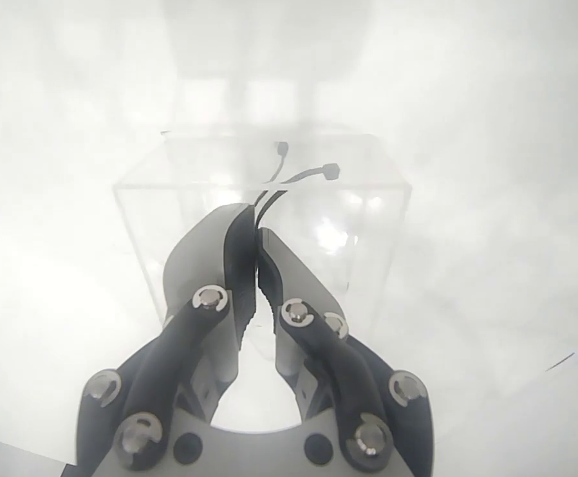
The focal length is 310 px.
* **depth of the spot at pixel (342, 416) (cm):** 6.7
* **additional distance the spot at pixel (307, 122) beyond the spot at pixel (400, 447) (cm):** 5.7
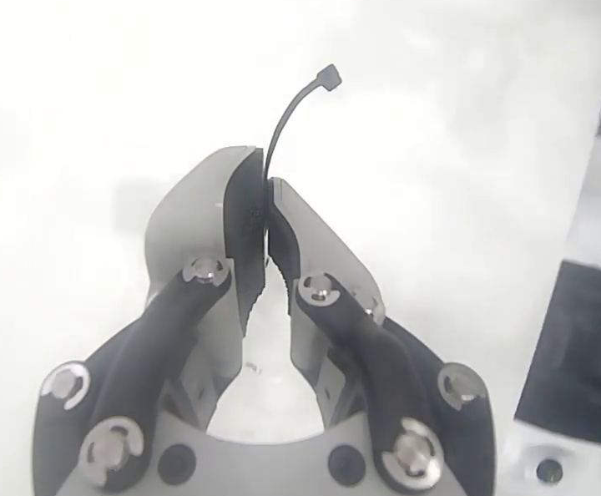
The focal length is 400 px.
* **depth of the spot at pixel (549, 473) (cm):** 74.9
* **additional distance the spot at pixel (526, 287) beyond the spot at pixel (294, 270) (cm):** 22.3
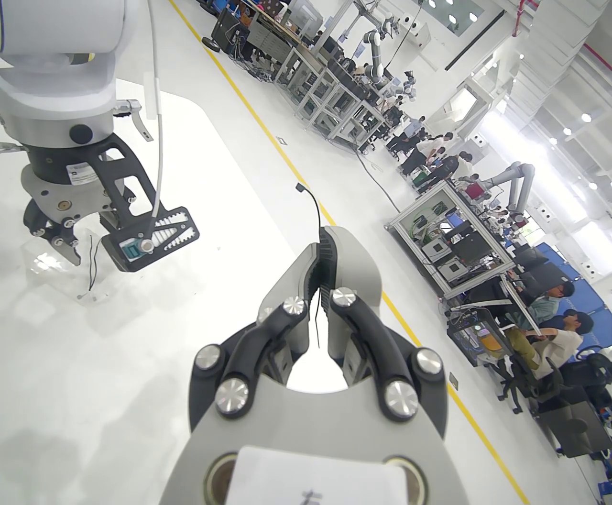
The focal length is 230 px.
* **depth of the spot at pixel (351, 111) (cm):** 378.5
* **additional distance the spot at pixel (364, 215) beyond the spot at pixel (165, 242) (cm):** 278.8
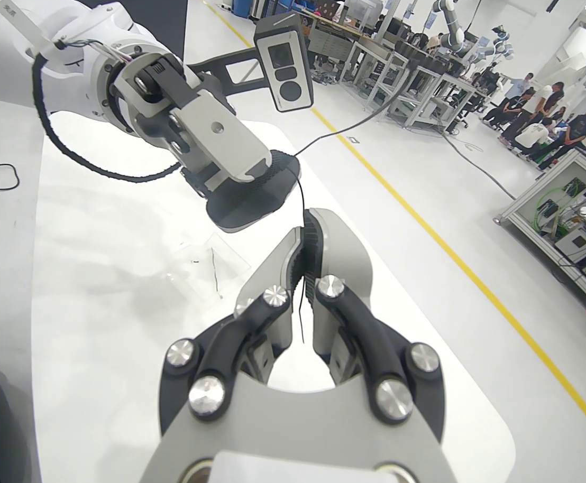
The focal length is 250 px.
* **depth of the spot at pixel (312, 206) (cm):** 61.8
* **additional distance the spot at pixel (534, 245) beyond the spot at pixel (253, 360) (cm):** 250.0
